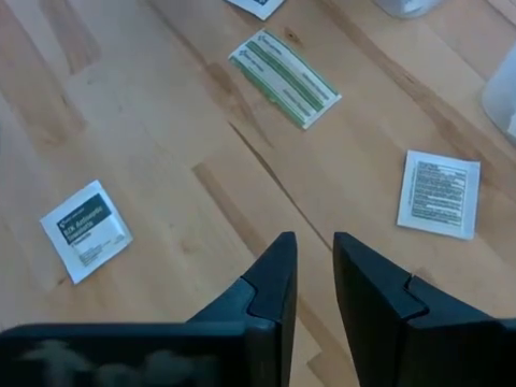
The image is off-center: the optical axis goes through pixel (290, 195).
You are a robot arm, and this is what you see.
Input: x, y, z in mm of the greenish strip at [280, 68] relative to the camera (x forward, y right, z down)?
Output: (272, -6, -96)
